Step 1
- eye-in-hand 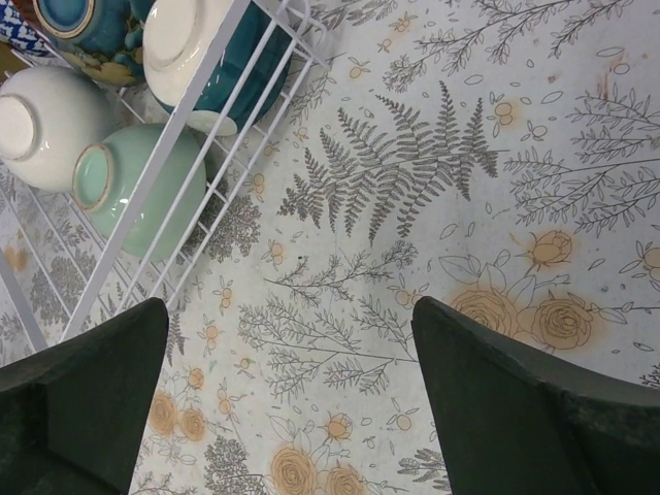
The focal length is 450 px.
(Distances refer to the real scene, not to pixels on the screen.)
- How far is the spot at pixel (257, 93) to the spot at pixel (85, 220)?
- ~29.6 cm
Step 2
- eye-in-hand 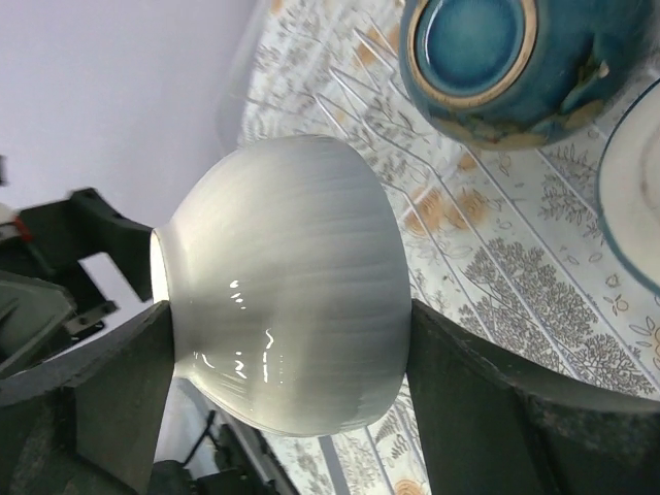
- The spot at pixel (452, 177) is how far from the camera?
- ~35.0 cm
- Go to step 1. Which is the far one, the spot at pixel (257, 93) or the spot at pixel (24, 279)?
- the spot at pixel (24, 279)
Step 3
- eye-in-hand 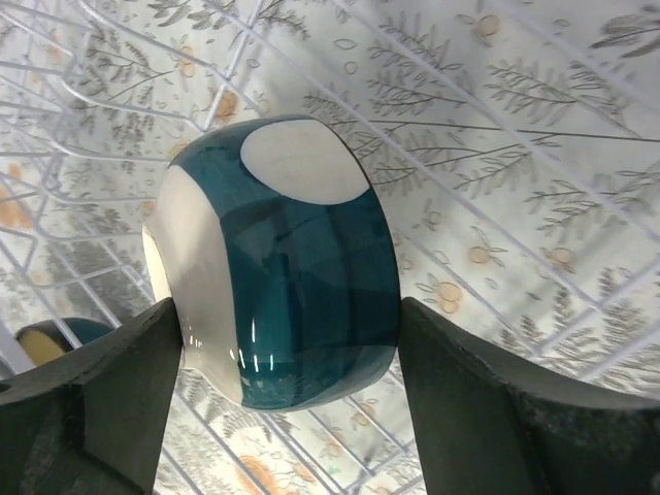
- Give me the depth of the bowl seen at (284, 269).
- ~12.3 cm
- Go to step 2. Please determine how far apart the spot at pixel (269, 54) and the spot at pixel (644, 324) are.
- ~52.4 cm
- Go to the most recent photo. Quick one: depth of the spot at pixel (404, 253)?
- ~23.0 cm
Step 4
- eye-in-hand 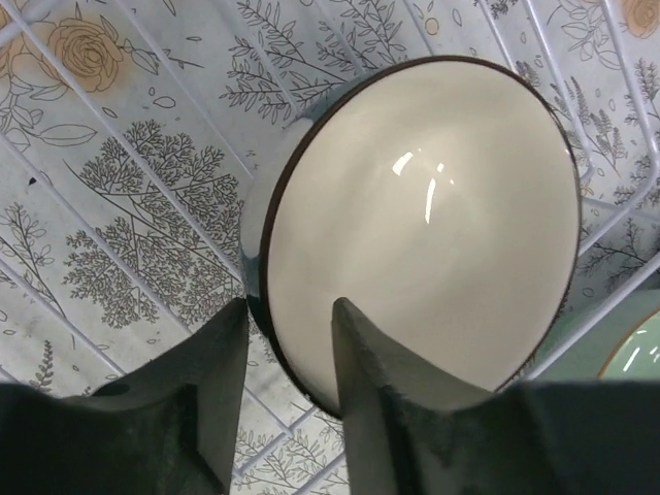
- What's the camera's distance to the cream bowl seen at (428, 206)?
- ~18.2 cm
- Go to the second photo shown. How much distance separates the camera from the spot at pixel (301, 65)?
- ~52.9 cm
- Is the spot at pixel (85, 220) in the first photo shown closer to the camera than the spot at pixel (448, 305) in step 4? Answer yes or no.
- no
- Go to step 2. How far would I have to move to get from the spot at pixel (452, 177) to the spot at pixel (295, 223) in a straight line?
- ~24.9 cm
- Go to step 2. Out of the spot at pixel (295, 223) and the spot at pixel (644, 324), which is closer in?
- the spot at pixel (295, 223)
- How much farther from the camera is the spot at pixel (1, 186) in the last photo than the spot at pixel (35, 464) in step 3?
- 10.2 cm
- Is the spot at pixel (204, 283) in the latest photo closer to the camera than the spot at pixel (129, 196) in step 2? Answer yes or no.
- yes
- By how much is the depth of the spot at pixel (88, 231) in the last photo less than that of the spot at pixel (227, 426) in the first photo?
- 17.2 cm
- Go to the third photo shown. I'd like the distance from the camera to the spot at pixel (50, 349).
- ~31.6 cm
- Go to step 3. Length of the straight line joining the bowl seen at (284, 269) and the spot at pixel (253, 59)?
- ~16.2 cm
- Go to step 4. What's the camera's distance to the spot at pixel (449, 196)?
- ~18.2 cm
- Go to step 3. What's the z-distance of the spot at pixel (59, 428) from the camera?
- ~6.7 cm
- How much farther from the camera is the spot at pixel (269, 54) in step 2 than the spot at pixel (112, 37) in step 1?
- 26.4 cm
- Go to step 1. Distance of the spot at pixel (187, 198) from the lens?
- ~33.4 cm
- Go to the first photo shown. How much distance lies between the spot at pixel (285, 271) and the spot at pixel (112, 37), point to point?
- ~22.7 cm
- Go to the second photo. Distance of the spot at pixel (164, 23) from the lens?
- ~58.8 cm
